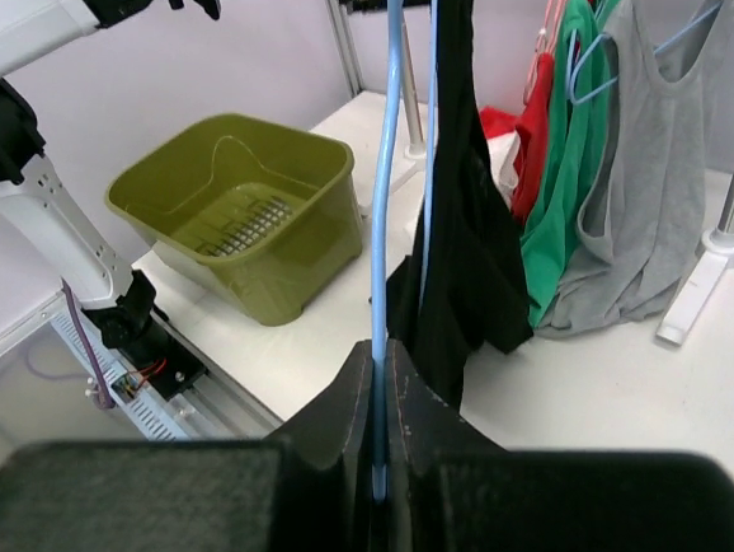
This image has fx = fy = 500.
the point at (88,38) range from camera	82 centimetres
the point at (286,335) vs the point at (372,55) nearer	The point at (286,335)
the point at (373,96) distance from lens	118 centimetres
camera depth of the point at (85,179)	89 centimetres
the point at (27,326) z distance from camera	87 centimetres
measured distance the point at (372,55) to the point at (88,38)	59 centimetres
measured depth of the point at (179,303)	83 centimetres
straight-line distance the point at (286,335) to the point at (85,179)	48 centimetres
